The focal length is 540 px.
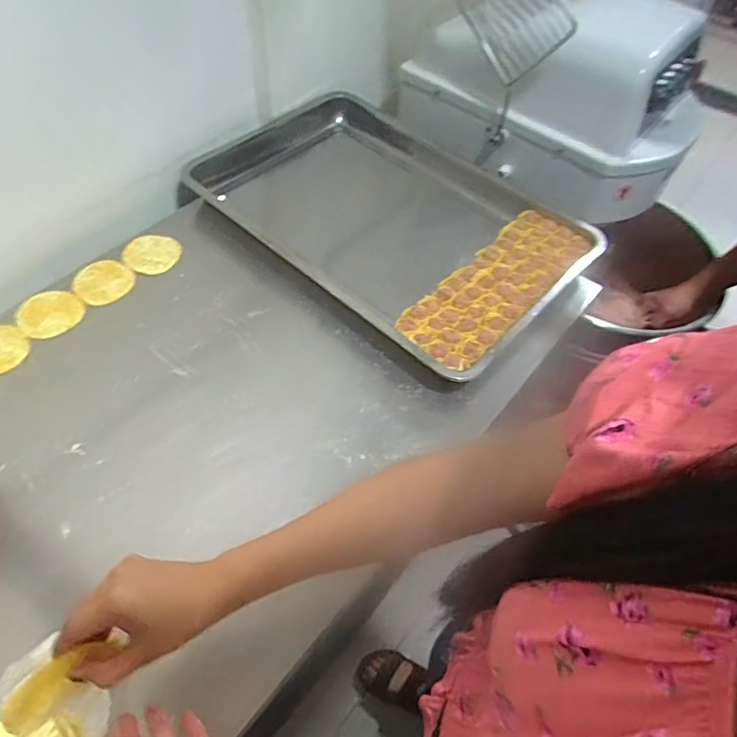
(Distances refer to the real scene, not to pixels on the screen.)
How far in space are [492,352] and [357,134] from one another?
1.861ft

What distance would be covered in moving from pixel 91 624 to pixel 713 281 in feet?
3.769

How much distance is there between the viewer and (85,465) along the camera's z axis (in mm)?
628

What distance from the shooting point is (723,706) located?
18.2 centimetres

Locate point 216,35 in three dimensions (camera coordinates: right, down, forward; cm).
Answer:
(-23.0, -50.5, 82.4)

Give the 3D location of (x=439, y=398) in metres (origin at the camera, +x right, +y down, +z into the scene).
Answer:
(0.092, 0.039, 0.709)

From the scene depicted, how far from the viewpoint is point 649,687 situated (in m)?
0.203

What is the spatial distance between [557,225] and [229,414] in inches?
22.61

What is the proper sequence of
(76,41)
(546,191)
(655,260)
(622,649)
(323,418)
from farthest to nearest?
1. (655,260)
2. (546,191)
3. (76,41)
4. (323,418)
5. (622,649)

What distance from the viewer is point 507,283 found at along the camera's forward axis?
788mm

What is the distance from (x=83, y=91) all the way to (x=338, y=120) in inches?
17.70

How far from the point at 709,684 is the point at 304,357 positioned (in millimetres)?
605

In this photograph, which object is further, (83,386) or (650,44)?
(650,44)

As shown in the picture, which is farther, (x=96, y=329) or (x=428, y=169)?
(x=428, y=169)

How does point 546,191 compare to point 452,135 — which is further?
point 452,135

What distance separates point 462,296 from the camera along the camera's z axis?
30.35 inches

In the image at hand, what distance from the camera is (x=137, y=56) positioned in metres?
0.829

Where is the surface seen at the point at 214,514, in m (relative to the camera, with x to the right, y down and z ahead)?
(-0.176, 0.166, 0.621)

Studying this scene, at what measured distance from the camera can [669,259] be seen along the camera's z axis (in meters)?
1.243

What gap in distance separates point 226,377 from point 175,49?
0.525 metres

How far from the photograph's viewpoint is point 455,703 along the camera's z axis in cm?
38.1

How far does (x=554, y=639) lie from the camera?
9.51 inches

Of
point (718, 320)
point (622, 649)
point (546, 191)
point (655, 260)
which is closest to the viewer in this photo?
point (622, 649)
